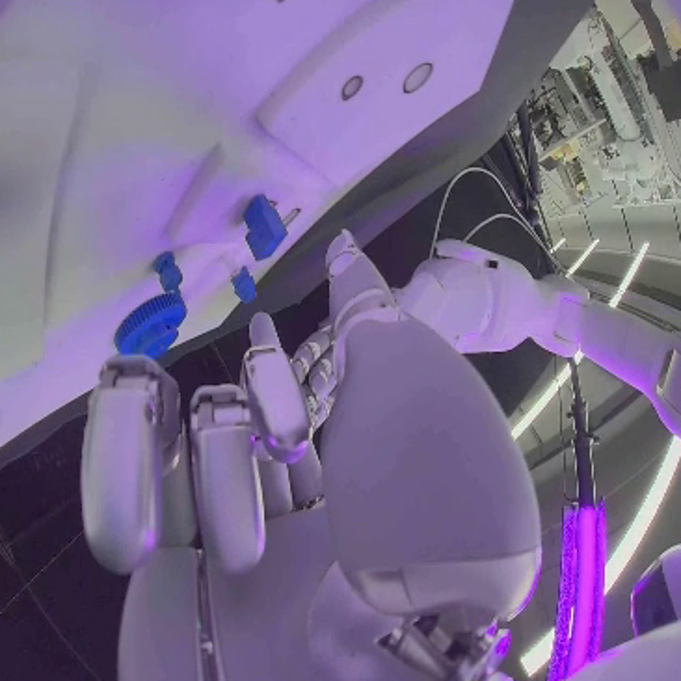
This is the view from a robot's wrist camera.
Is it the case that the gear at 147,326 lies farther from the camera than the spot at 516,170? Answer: No
